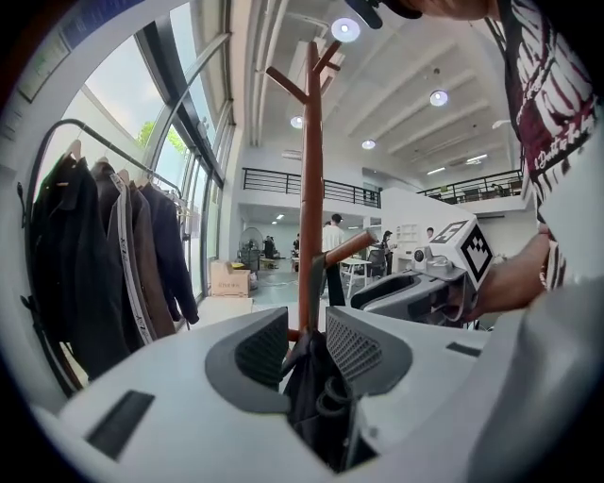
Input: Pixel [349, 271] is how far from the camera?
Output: About 117.4 inches.
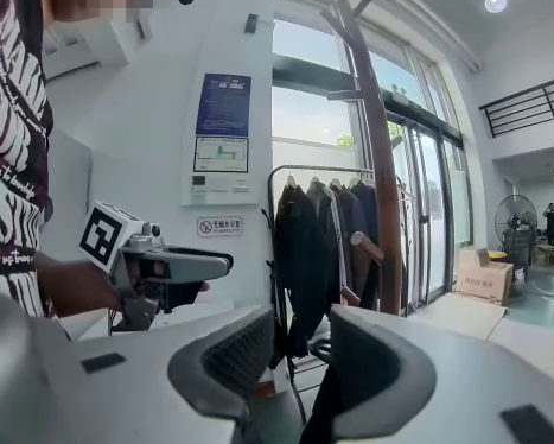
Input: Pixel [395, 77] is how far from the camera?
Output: About 72.2 inches.
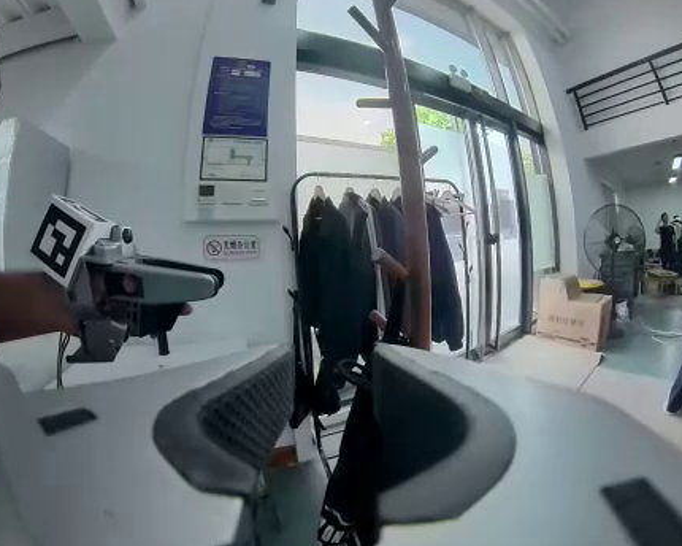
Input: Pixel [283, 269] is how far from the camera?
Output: About 42.0 inches.
